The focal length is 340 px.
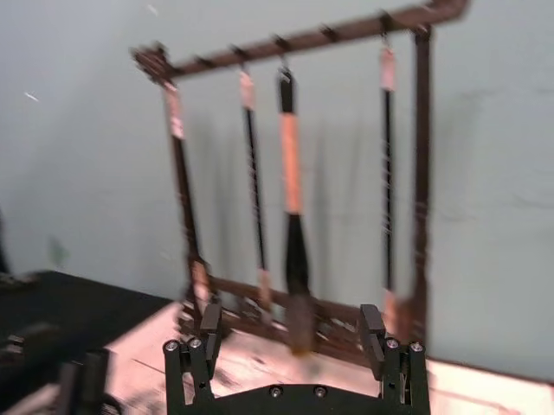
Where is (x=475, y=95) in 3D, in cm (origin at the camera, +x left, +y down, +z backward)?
(-22.3, -12.5, -37.6)

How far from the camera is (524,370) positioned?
17.85 inches

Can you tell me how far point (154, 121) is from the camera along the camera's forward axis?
0.601 meters

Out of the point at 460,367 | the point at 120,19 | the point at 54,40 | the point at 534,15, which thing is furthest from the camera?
the point at 54,40

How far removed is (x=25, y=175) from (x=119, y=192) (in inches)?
12.86

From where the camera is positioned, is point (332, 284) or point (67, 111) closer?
point (332, 284)

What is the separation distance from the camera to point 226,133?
21.52 inches

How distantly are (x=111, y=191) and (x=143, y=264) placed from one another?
0.169 meters

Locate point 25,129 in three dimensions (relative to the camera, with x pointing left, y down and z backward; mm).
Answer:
(565, -178, -764)

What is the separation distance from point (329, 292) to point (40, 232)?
0.783 m

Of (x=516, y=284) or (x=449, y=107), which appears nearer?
(x=449, y=107)

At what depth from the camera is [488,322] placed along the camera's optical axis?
455 millimetres

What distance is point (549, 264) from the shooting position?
0.399m

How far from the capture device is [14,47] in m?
0.699

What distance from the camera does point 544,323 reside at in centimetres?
42.3

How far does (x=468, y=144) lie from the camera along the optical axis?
394 mm

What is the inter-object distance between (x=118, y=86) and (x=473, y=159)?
57.6 centimetres

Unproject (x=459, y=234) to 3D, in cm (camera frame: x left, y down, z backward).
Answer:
(-23.5, 3.5, -43.2)

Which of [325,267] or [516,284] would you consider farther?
[325,267]

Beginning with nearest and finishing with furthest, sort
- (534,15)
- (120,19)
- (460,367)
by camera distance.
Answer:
(534,15)
(460,367)
(120,19)

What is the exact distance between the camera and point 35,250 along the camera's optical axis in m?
0.926

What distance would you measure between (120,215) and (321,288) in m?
0.451

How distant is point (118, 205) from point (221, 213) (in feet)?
0.839
